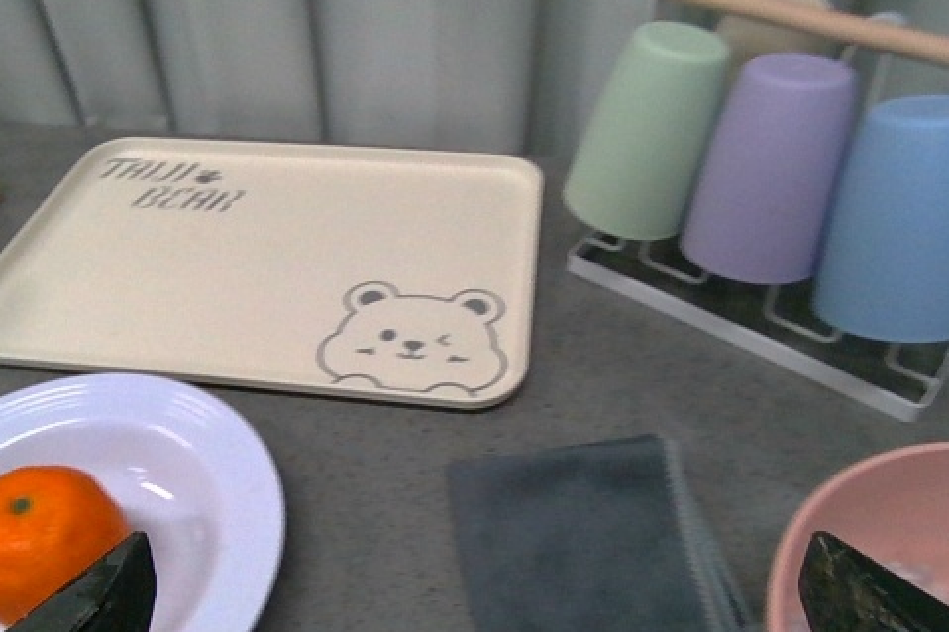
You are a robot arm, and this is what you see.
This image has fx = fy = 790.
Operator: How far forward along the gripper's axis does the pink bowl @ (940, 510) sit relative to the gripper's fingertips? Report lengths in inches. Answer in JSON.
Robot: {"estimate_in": 7}
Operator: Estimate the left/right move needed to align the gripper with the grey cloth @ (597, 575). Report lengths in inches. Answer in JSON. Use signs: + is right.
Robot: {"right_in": 3}
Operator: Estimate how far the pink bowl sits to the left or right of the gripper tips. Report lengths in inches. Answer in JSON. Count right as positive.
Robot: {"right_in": 8}
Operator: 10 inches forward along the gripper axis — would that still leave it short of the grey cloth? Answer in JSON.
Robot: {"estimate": false}
